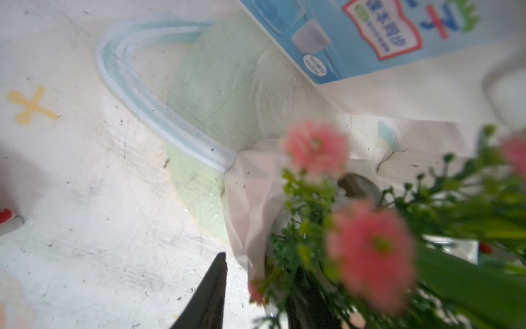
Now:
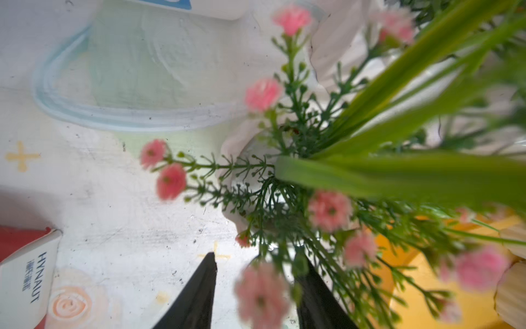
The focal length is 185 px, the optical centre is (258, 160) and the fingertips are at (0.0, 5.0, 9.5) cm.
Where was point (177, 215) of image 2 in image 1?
[177, 263]
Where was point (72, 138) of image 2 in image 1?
[112, 121]
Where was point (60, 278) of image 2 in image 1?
out of view
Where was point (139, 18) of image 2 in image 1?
[260, 51]
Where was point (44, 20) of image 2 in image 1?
out of view
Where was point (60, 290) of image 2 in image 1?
out of view
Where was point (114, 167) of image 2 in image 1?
[142, 179]
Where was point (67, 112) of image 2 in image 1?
[126, 91]
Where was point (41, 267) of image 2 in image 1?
out of view
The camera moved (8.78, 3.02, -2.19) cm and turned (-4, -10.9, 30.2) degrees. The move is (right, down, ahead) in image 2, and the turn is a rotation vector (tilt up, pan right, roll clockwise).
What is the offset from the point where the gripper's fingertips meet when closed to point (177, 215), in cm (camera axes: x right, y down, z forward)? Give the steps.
In image 1: (177, 263)
Lens distortion: small
Corrected for the turn = (177, 263) rotated by (4, 10.9, -30.2) degrees = (271, 260)
Disparity in x = 271 - 177 = 94 px
Pixels from centre = 271 - 258 = 13 px
Depth = (focal length * move right - pixels from centre * move ahead) / disparity = (185 * 8.78 - 13 * (-2.19)) / 94 = (1624.3 - (-28.47)) / 94 = 1652.77 / 94 = 17.6 cm
Right of the camera ≈ -7.7 cm
Down from the camera ≈ 5.0 cm
Offset = (right, down, depth) - fingertips = (-7.7, 5.0, 17.6) - (0.0, 5.0, 9.5) = (-7.7, 0.0, 8.1) cm
Is that point where the fingertips would close? no
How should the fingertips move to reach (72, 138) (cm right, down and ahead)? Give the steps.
In image 1: (112, 121)
Lens distortion: small
Corrected for the turn = (112, 121) rotated by (4, 10.9, -30.2) degrees = (158, 175)
Disparity in x = 158 - 72 = 86 px
Pixels from centre = 158 - 258 = -100 px
Depth = (focal length * move right - pixels from centre * move ahead) / disparity = (185 * 8.78 - (-100) * (-2.19)) / 86 = (1624.3 - 219) / 86 = 1405.3 / 86 = 16.3 cm
Right of the camera ≈ -16.5 cm
Down from the camera ≈ -1.8 cm
Offset = (right, down, depth) - fingertips = (-16.5, -1.8, 16.3) - (0.0, 5.0, 9.5) = (-16.5, -6.8, 6.8) cm
Is that point where the fingertips would close? no
